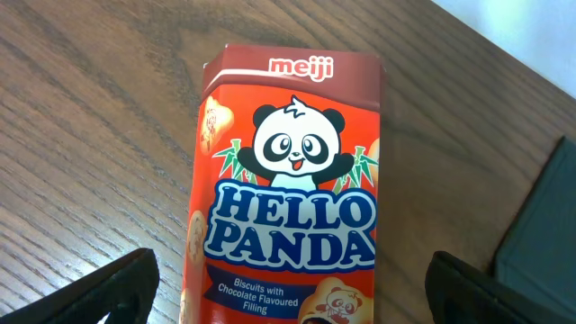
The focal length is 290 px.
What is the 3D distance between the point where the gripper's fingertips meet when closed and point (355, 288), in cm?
2.5

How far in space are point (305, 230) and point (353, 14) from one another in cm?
12.4

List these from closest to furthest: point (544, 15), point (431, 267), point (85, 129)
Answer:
point (431, 267) → point (85, 129) → point (544, 15)

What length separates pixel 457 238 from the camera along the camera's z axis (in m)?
0.15

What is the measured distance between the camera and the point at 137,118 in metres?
0.14

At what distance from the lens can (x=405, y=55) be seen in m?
0.16

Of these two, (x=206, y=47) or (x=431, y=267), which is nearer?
(x=431, y=267)

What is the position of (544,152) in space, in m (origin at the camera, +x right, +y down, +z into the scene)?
(0.142, -0.006, 0.162)

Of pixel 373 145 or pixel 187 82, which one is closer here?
pixel 373 145

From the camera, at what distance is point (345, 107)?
106 mm

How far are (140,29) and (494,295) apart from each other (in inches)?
6.95

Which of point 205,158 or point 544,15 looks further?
point 544,15

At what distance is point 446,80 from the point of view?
0.529 feet

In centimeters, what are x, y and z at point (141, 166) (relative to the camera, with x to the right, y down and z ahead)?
(-7.1, 0.2, 14.0)

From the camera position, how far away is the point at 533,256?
151 mm

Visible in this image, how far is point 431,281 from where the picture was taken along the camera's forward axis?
0.304 ft

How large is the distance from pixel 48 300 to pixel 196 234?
0.05 meters

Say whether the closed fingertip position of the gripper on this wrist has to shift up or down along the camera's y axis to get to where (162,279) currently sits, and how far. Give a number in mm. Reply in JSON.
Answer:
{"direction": "down", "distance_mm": 20}

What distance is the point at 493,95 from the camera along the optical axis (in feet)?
0.54

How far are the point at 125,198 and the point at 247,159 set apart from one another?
2.90 inches

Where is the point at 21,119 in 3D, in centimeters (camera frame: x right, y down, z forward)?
(-12.7, -2.0, 13.6)

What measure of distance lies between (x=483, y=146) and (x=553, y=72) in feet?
0.22

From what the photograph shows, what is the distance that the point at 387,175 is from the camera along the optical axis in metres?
0.15

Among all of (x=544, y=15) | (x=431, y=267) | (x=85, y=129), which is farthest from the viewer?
(x=544, y=15)

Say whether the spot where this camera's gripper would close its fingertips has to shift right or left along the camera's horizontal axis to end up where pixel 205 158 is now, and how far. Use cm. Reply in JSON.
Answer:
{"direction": "left", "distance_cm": 3.0}

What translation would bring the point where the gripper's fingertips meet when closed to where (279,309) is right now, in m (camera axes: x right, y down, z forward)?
(-0.003, 0.015, 0.001)

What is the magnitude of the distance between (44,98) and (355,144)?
14.7cm
